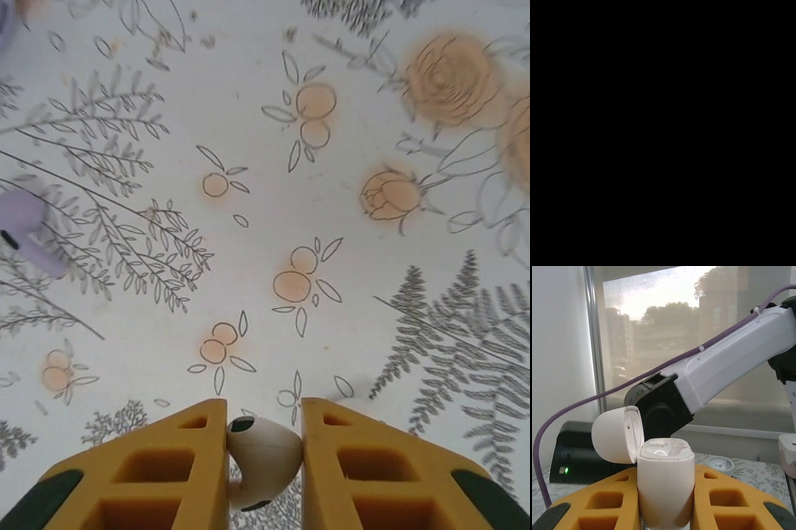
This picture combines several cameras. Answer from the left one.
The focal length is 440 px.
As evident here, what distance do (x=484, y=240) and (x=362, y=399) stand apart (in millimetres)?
69

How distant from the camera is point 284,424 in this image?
160mm

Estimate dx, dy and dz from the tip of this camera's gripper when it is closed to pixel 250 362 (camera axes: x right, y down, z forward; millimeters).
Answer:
(-5, 1, 63)

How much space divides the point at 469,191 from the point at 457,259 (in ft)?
0.07

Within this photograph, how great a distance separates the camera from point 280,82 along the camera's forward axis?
139mm

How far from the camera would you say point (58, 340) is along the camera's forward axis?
0.16 metres

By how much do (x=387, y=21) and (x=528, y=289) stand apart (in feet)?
0.32

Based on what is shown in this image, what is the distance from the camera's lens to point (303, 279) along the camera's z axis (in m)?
0.15

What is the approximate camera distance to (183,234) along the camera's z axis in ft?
0.49

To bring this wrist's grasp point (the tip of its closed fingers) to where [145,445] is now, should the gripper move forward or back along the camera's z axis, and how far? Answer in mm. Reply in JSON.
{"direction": "back", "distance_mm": 22}

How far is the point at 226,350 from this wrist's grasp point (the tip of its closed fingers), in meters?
0.06

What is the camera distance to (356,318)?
0.15 m

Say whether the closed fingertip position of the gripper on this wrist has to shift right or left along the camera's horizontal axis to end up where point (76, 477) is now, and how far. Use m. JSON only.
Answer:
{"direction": "left", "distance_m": 0.027}

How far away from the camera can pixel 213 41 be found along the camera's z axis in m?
0.14

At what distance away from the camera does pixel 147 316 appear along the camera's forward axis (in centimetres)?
15.6

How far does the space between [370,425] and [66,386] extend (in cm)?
12.7

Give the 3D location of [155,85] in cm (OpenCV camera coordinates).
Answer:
(-3.6, -5.9, 14.2)

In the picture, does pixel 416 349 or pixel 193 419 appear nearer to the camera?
pixel 193 419

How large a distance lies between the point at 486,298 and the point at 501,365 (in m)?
0.03

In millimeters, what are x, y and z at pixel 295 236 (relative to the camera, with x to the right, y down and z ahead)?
(10, -10, 148)

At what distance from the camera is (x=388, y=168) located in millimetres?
142

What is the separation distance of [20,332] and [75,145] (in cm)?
7.2

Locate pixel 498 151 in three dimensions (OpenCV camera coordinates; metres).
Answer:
(0.075, -0.036, 0.139)

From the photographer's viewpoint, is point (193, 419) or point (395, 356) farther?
point (395, 356)
